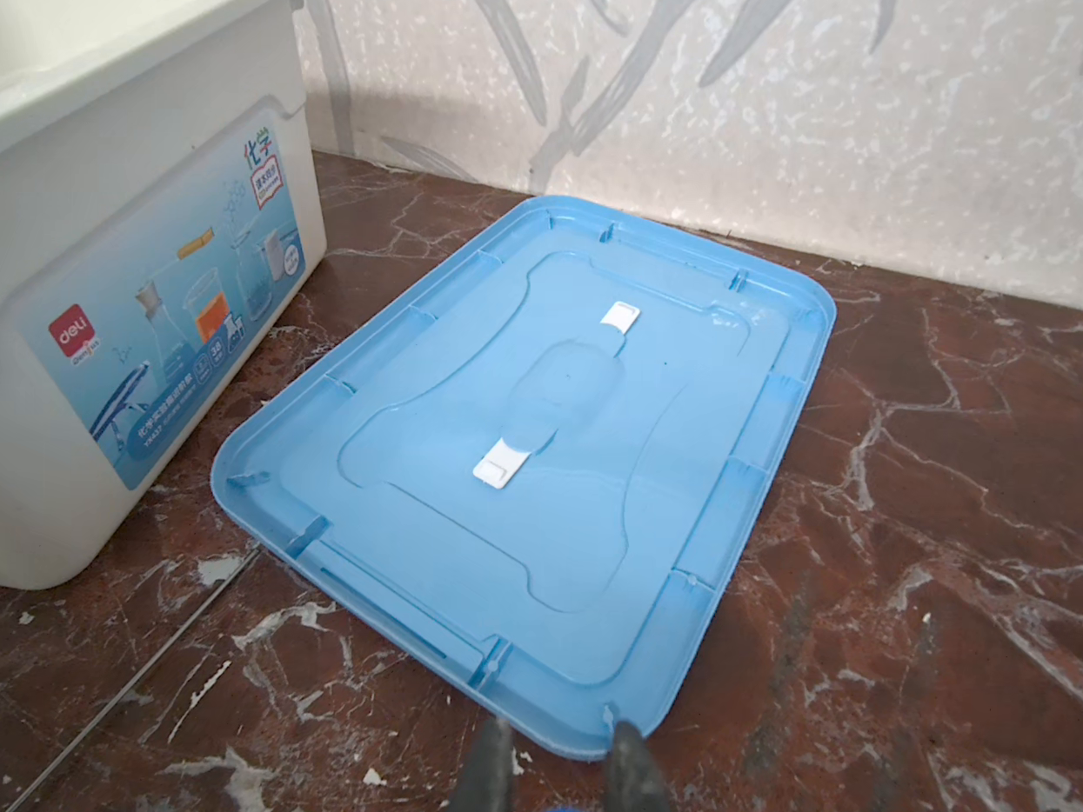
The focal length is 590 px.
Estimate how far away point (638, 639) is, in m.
0.252
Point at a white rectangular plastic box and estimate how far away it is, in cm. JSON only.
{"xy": [30, 221], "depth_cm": 20.5}
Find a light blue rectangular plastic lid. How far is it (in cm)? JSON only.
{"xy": [546, 587], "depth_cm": 26.7}
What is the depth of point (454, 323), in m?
0.383
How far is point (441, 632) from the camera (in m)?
0.250
